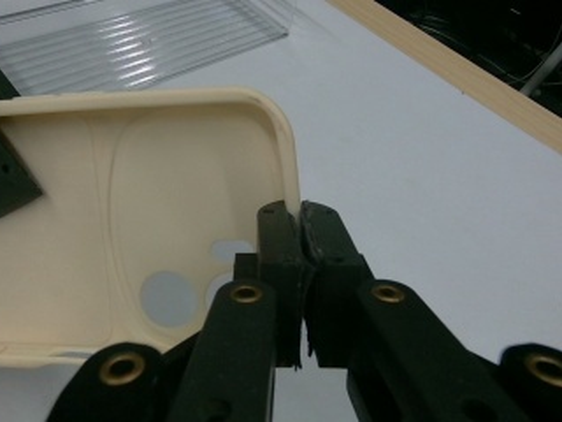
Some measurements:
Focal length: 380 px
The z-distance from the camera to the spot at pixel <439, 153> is 29.8 cm.
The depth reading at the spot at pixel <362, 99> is 32.0 cm.
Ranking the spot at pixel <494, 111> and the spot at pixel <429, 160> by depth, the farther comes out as the spot at pixel <494, 111>.
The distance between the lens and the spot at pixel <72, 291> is 11.3 cm.
